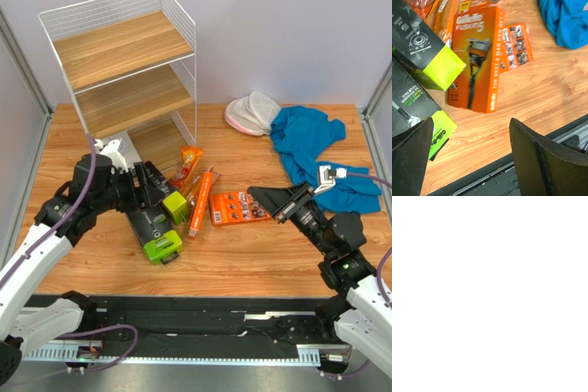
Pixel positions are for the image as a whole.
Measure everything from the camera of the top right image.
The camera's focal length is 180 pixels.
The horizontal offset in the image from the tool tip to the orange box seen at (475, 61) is 0.5 centimetres right.
